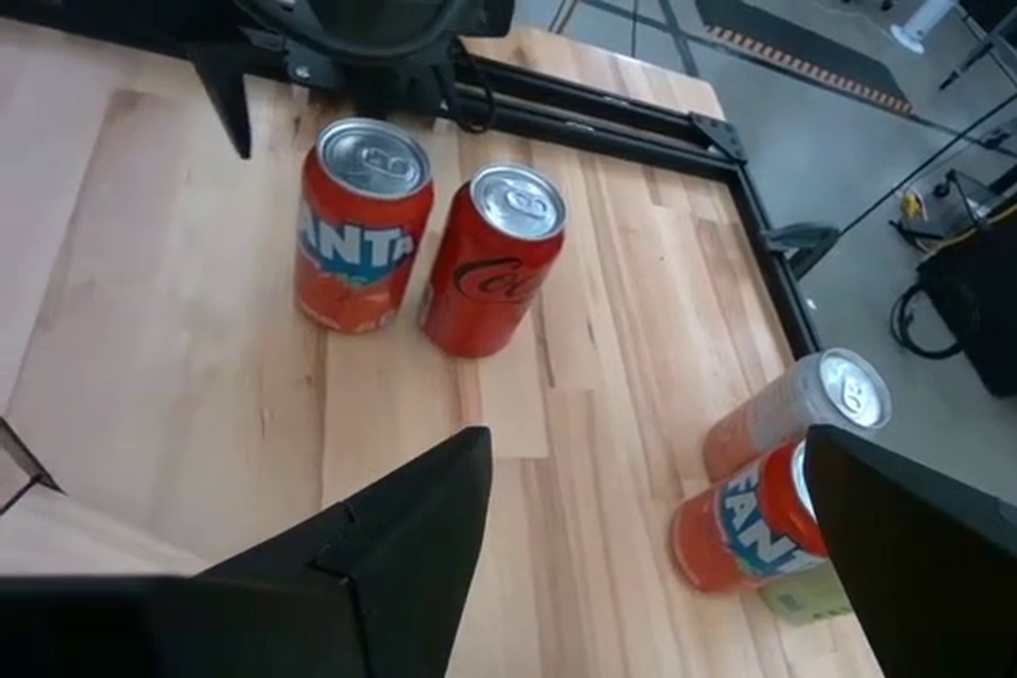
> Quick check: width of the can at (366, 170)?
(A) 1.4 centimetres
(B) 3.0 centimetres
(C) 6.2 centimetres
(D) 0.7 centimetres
(C)
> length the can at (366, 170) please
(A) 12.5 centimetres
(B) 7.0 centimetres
(A)
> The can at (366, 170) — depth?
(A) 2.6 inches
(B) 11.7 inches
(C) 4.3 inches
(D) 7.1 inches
(B)
